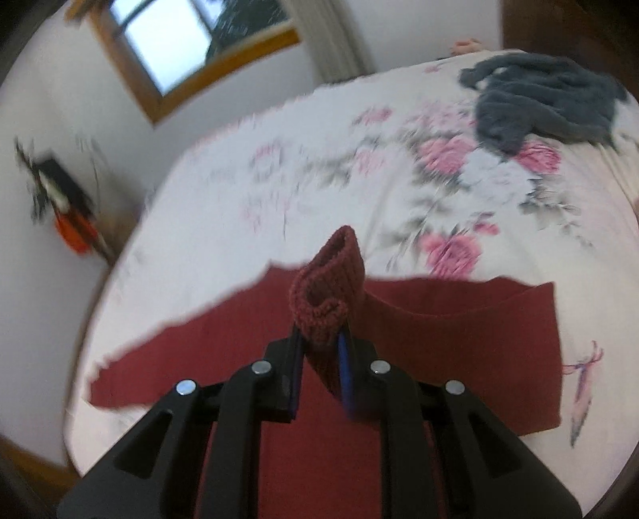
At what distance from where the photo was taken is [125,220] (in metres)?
1.858

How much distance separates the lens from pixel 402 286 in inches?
11.69

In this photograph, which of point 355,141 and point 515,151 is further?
point 355,141

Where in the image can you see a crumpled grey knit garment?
[547,100]

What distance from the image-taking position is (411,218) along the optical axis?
36.1cm

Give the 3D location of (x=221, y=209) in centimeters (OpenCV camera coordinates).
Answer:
(-28.9, -15.2, 65.2)

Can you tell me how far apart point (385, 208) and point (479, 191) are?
0.545 feet

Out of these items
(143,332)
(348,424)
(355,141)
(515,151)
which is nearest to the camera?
(348,424)

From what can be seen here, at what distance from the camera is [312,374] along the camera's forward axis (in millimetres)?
267

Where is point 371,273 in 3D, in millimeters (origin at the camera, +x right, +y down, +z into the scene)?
(70, 15, 339)

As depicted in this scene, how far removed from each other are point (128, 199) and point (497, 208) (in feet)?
9.725

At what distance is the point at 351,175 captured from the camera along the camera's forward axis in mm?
501

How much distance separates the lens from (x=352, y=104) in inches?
28.82

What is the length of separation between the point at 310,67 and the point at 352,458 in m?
1.801

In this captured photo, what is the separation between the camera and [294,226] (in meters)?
0.479

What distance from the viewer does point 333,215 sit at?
449 millimetres

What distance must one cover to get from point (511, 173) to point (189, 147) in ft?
7.127

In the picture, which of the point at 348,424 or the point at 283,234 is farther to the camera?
the point at 283,234
